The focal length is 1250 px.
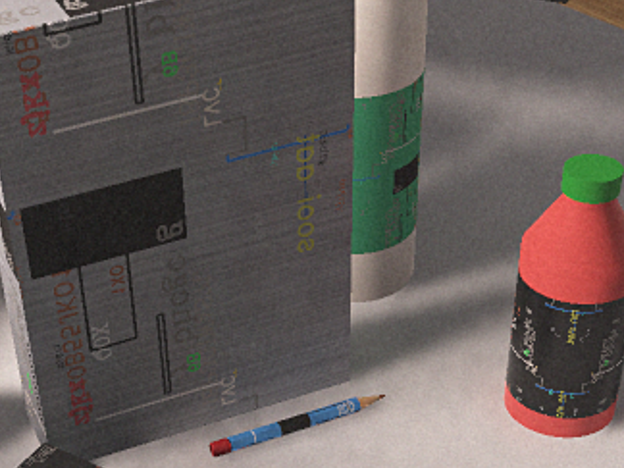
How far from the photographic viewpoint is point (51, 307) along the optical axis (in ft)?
2.192

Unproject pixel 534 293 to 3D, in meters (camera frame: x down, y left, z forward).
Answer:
(0.034, -0.121, 0.715)

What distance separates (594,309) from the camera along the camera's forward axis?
705mm

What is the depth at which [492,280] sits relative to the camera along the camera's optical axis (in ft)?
2.926

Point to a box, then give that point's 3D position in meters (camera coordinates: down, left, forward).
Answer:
(170,182), at (-0.028, 0.075, 0.664)

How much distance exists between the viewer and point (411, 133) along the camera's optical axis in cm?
82.1

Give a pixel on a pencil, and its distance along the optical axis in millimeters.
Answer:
(291, 424), 753 millimeters

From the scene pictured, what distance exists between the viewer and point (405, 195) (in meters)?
0.843

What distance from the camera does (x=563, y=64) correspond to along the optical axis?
1.172 meters

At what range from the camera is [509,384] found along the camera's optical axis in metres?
0.766

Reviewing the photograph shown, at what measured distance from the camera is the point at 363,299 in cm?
87.0
